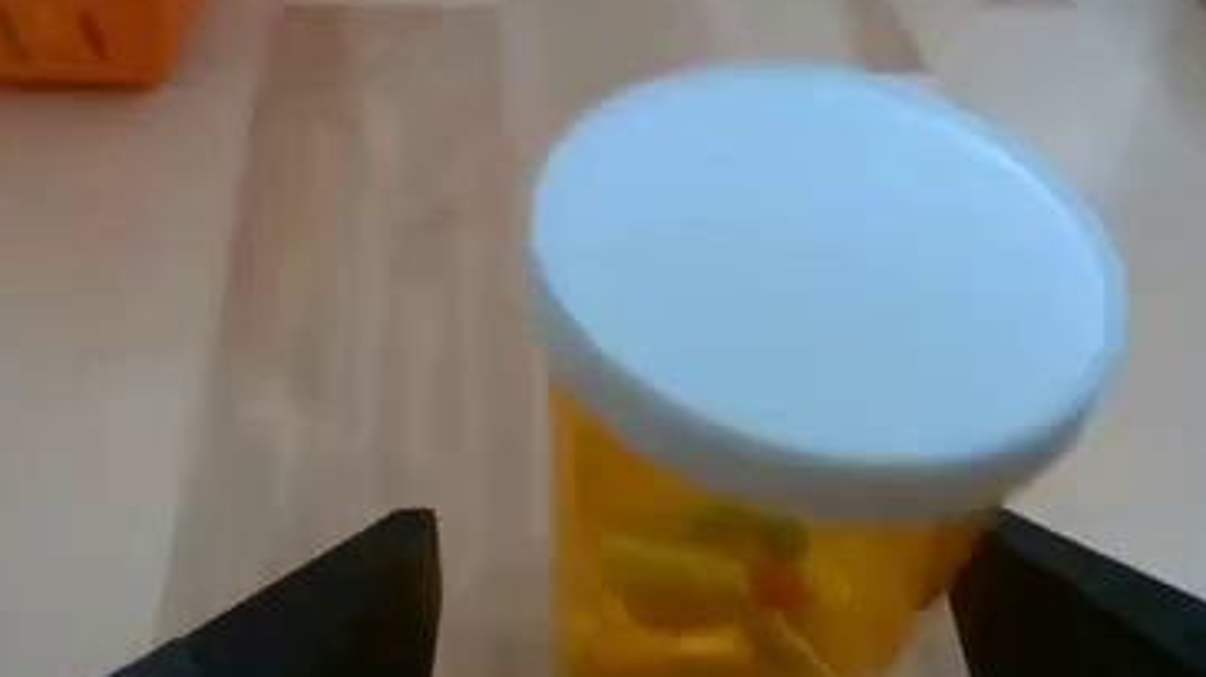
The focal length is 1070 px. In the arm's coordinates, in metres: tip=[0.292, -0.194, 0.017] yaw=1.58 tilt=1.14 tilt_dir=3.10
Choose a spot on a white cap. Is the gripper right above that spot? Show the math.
White cap: pixel (824, 272)
Spot straight below the gripper: (709, 560)
Error right in the image ≈ 0.000 m
Error up in the image ≈ -0.008 m, after correcting for the viewing angle (in raw pixels, the point is above the landing spot)
Image right, in the arm's axes = (cos(yaw), sin(yaw)) = (cos(1.58), sin(1.58)) = (-0.009, 1.000)
Image up, in the arm's axes = (-sin(yaw), cos(yaw)) = (-1.000, -0.009)
Move = error right × image right + error up × image up = 0.000 × (-0.009, 1.000) + (-0.008) × (-1.000, -0.009) = (0.008, 0.000) m
Target = tip + move = (0.292, -0.194) + (0.008, 0.000) = (0.300, -0.194) m
Distance to move = √(0.008² + 0.000²) = 0.008 m
Lined up (within 0.02 m)? 0.008 < 0.02, so yes
